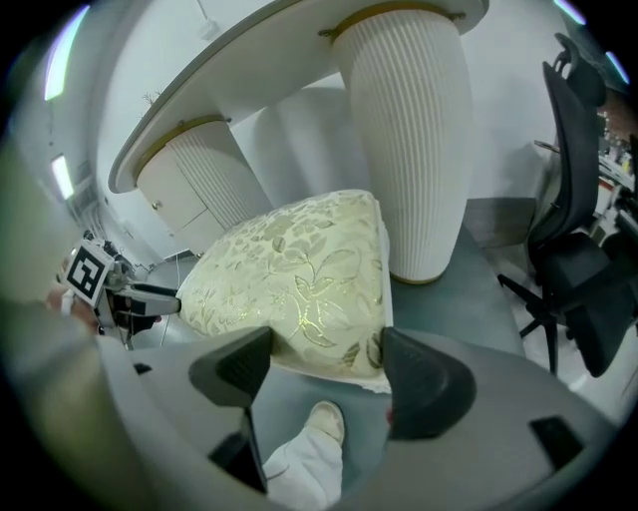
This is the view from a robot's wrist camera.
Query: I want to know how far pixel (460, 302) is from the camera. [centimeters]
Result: roughly 40 cm
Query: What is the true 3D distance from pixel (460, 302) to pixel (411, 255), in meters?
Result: roughly 0.25 m
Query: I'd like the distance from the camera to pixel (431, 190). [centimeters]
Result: roughly 28 cm
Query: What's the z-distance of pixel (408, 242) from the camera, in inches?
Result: roughly 16 in
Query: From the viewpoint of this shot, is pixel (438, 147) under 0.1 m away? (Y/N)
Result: N
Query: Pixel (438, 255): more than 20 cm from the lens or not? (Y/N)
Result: Y
